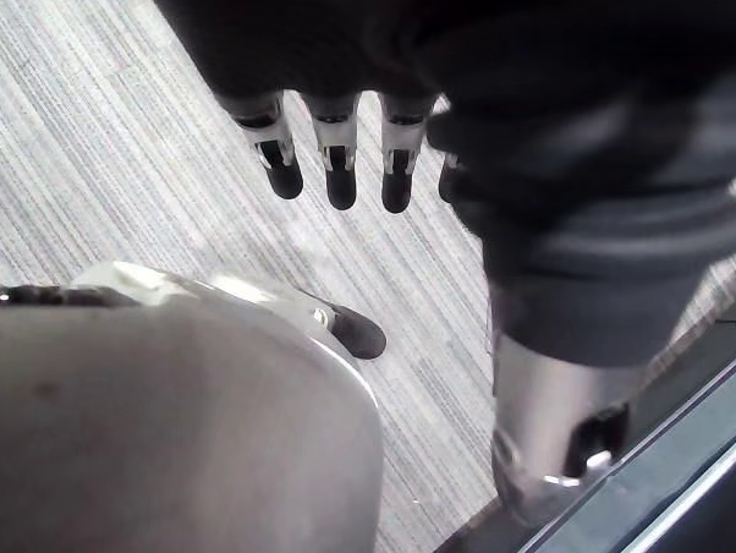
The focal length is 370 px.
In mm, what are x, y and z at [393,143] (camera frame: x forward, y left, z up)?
(150, -10, 53)

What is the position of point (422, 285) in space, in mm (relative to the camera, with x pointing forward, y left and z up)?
(610, -91, -16)

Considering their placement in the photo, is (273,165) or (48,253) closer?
(273,165)

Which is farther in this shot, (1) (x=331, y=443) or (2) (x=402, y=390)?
(2) (x=402, y=390)

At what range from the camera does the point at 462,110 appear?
0.06 meters

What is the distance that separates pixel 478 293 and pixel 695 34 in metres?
0.60

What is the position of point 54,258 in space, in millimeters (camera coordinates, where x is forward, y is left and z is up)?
(559, 455, 25)

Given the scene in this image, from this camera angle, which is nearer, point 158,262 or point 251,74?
point 251,74

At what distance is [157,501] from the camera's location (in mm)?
102

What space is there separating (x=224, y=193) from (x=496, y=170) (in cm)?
59.1

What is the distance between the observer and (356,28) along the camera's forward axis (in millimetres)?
70

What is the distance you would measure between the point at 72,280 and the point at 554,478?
66.9 cm

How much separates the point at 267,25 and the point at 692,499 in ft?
2.35

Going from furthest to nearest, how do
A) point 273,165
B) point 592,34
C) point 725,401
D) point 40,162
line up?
point 40,162, point 725,401, point 273,165, point 592,34

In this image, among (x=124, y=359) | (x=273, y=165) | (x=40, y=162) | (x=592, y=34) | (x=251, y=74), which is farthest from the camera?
(x=40, y=162)

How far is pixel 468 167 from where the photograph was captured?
0.07m

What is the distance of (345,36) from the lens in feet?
0.24

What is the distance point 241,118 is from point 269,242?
0.48m

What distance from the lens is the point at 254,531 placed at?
12.1cm

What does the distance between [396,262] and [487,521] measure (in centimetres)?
43.4

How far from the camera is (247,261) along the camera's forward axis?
0.58 metres

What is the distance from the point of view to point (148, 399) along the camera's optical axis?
11.6cm

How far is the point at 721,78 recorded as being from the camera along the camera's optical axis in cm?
4.4
